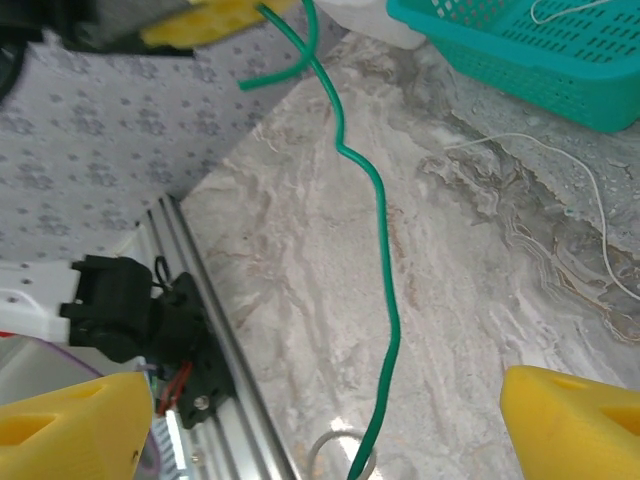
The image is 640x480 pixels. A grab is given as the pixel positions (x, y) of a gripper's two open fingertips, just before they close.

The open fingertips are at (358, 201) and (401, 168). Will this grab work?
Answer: Yes

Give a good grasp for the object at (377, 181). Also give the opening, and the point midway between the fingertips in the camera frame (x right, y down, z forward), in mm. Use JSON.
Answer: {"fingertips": [[362, 185], [387, 169]], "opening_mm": 31, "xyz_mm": [59, -68, 427]}

